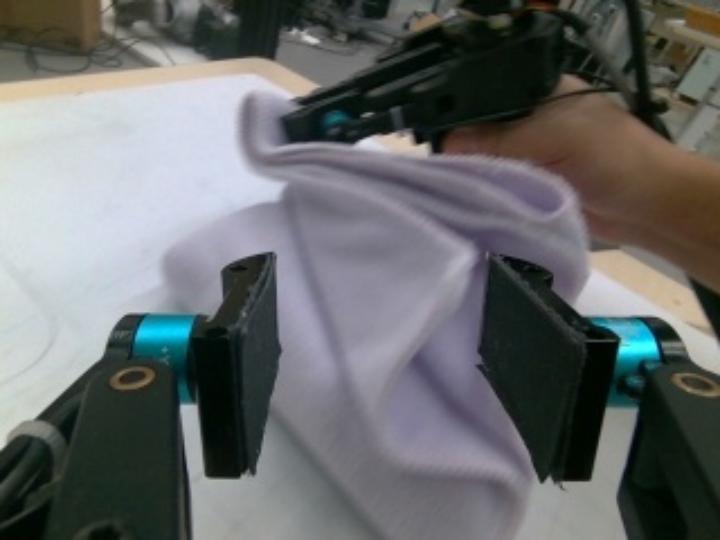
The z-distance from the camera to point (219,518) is 0.172 m.
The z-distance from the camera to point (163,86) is 0.429 m.
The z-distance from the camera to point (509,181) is 0.178 m.
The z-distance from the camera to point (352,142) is 0.232 m.
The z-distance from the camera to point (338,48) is 2.978 m.
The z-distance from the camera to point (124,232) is 0.270 m.
